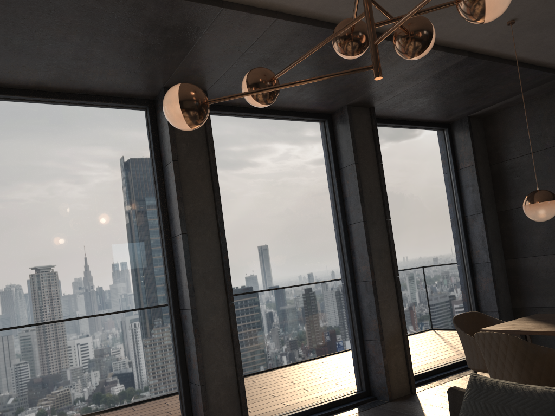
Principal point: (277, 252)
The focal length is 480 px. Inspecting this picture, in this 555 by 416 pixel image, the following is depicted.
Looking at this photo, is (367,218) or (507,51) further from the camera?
(367,218)

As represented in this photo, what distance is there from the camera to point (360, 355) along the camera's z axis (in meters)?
4.92

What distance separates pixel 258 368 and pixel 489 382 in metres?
2.49

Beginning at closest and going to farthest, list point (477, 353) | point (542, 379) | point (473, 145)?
point (542, 379), point (477, 353), point (473, 145)

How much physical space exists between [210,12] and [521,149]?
14.1 feet

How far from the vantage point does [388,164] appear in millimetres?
5486

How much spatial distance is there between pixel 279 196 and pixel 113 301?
6.05 feet

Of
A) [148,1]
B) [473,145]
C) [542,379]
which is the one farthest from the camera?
[473,145]

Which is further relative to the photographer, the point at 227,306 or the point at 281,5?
the point at 227,306

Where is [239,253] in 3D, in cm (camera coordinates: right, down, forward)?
(-34, 2, 438)

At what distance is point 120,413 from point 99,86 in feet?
8.30

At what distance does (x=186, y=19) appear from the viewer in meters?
2.95

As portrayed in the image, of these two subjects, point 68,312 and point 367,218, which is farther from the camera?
point 367,218

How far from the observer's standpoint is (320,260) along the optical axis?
4.84m

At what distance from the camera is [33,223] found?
3.53m

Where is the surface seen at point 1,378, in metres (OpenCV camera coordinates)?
(-1.91, 0.88, 3.32)

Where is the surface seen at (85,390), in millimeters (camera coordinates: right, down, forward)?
(-1439, 1037, 3585)

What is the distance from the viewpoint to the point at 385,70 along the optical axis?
4.14m

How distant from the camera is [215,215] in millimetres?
4003

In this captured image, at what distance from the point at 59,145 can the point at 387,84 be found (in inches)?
114

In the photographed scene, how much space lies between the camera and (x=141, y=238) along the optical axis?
12.9ft

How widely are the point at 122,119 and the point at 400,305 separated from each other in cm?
318

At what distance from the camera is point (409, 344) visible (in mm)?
5339
